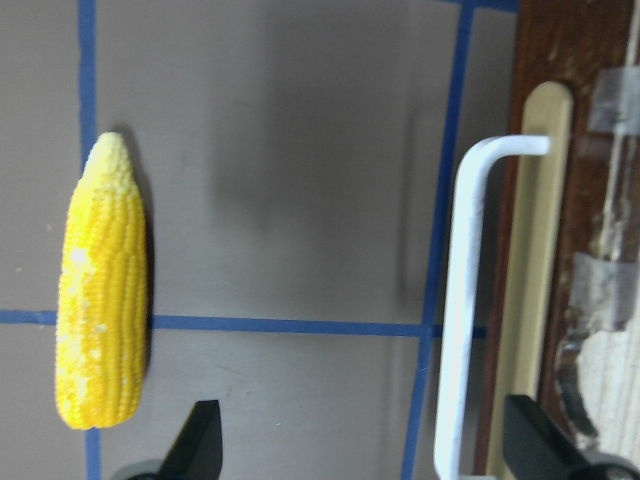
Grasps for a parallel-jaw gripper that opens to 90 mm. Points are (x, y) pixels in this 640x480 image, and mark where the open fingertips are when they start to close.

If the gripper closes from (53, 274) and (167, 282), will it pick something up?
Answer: Yes

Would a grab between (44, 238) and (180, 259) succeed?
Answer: Yes

